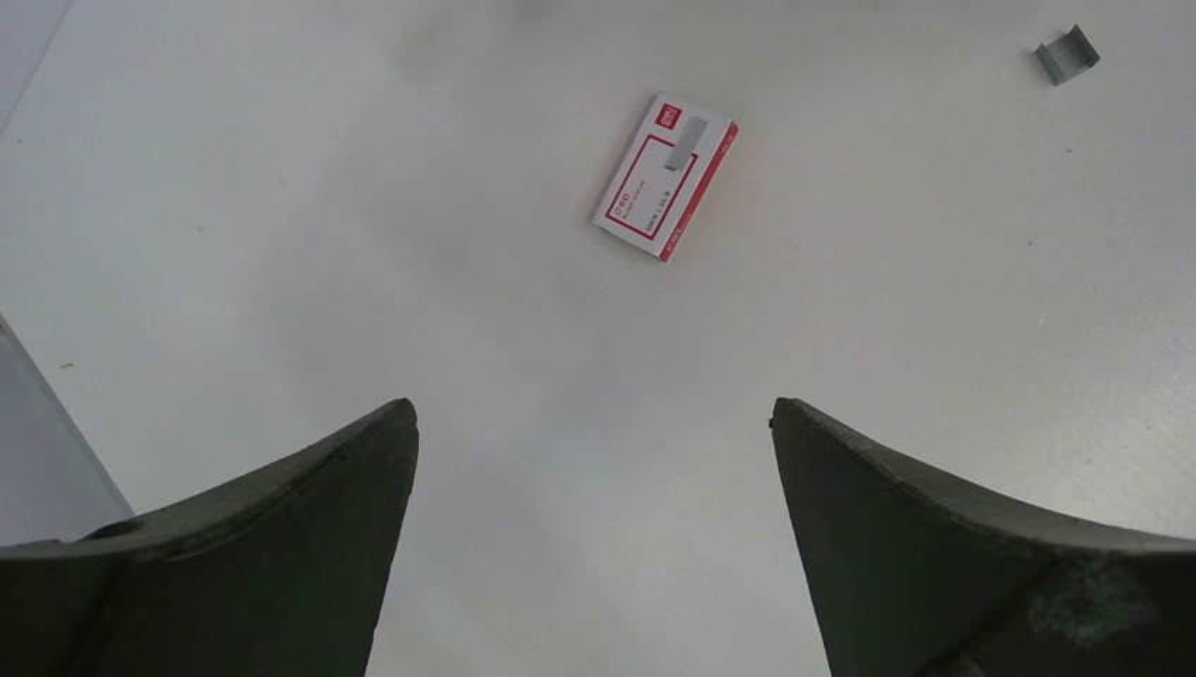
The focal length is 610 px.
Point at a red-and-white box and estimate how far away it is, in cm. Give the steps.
Position in the image: (683, 140)
Edges: (628, 240), (700, 107)
Apparent span = √((700 - 628)² + (240 - 107)²) = 151 px
True span ≈ 6.8 cm
Depth = focal length × true span / apparent span = 610 × 6.8 / 151 = 27.5 cm
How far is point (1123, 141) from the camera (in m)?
0.23
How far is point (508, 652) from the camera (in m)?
0.30
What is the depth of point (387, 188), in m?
0.34
